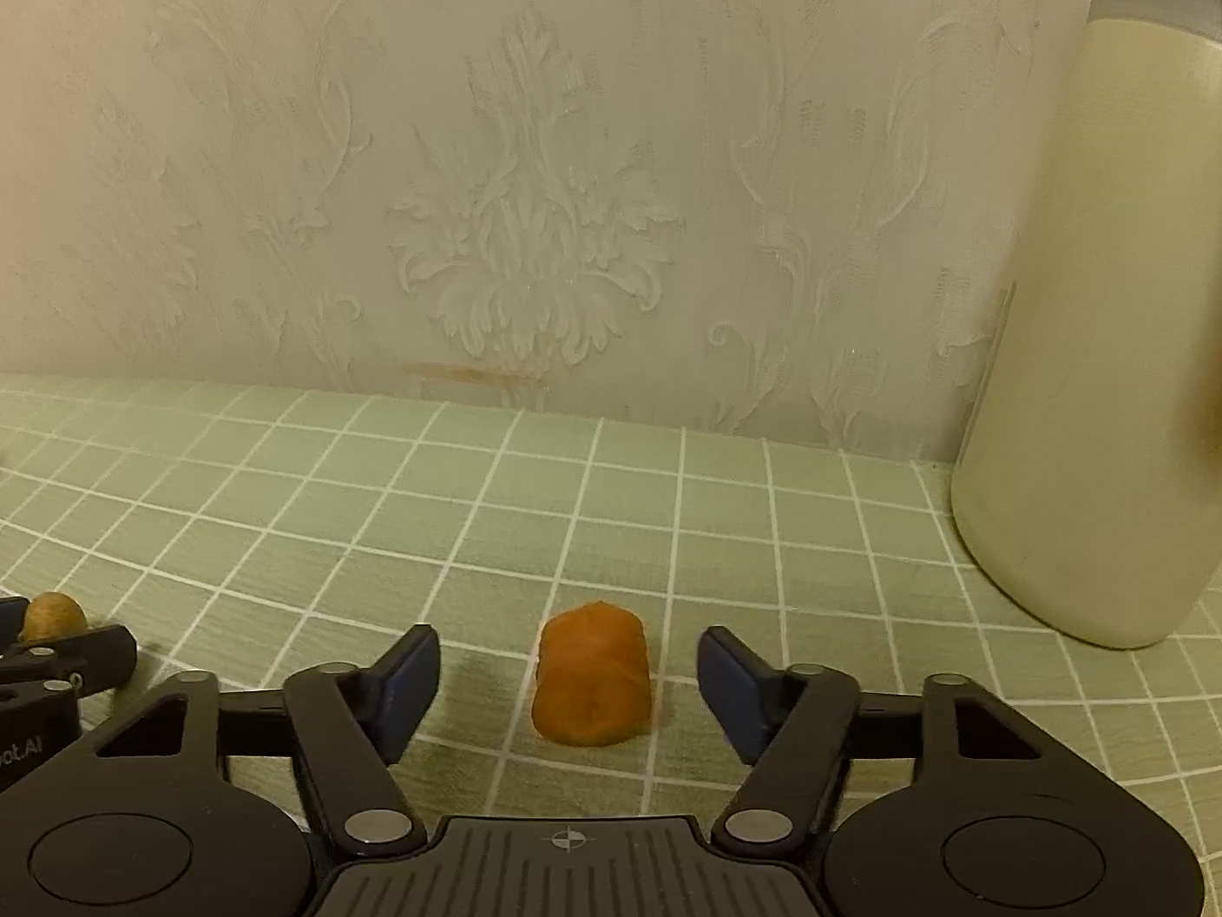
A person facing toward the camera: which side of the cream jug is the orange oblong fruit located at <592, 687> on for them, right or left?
Right

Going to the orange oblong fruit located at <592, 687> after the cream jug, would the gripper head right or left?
Left

